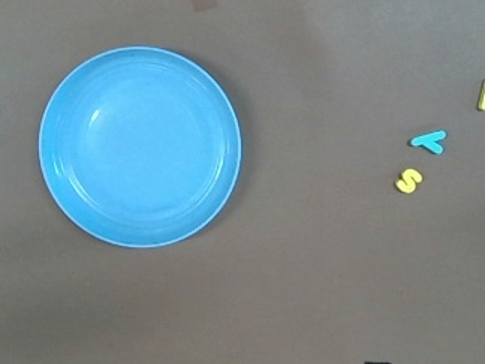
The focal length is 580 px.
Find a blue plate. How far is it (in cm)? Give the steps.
Position in the image: (141, 147)
Endpoints: (39, 147), (241, 147)
Size in the image = 241 - 39 = 202 px
True size ≈ 19.8 cm
Depth = focal length * true size / size in the image = 580 * 19.8 / 202 = 56.9 cm
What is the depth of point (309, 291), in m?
0.607
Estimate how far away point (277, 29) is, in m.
0.578
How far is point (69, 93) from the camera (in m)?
0.567
